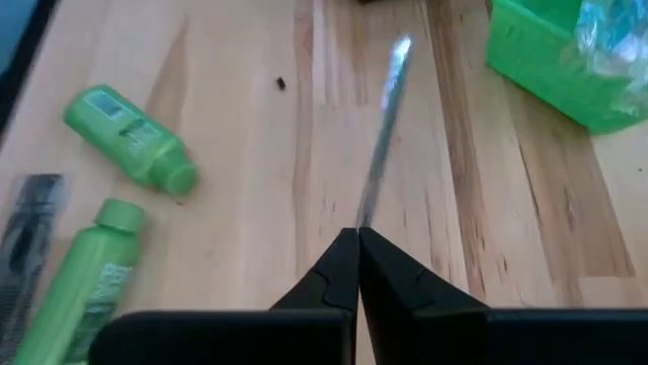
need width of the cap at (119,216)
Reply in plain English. The true width of the cap at (119,216) is 15 mm.
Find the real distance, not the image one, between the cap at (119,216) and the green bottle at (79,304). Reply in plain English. The real-world distance between the cap at (119,216) and the green bottle at (79,304) is approximately 46 mm.
